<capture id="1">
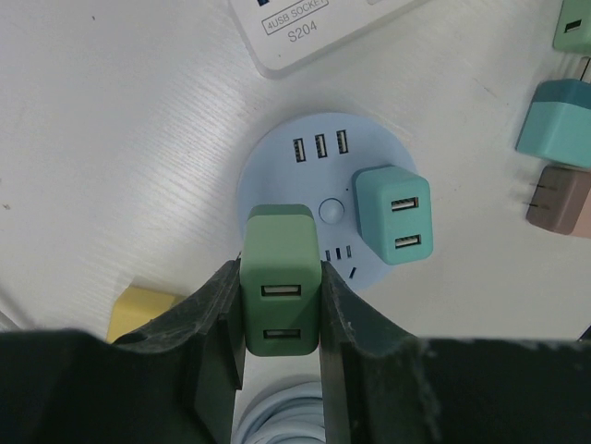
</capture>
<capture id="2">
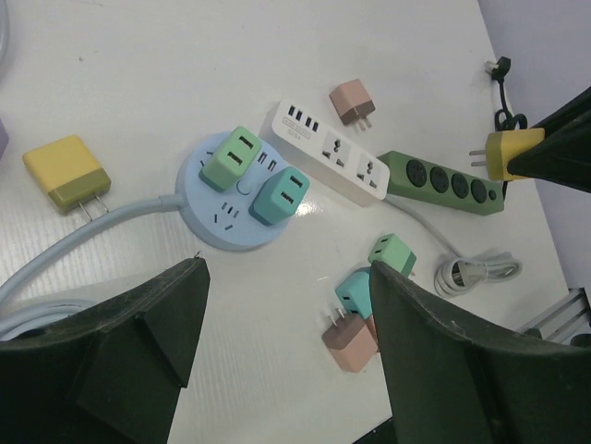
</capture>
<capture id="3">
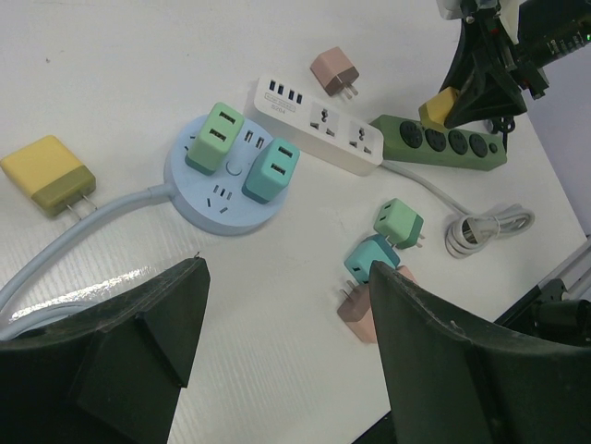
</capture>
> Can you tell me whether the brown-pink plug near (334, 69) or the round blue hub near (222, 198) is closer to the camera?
the round blue hub
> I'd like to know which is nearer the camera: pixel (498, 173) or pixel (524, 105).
pixel (524, 105)
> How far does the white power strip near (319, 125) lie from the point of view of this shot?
37.4cm
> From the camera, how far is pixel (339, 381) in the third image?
34.0cm
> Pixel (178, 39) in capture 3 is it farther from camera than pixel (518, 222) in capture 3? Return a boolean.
false
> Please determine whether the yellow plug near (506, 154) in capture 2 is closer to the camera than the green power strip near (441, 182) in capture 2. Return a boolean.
true
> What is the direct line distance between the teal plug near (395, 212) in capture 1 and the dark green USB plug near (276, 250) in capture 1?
7.0cm
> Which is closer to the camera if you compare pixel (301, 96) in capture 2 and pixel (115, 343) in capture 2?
pixel (115, 343) in capture 2
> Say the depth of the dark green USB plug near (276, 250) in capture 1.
11.5cm
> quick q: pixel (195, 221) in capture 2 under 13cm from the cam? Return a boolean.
false
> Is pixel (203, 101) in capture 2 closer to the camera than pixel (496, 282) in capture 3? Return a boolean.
true
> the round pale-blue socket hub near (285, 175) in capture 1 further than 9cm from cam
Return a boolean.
true
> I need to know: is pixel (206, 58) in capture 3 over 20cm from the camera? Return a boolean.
true
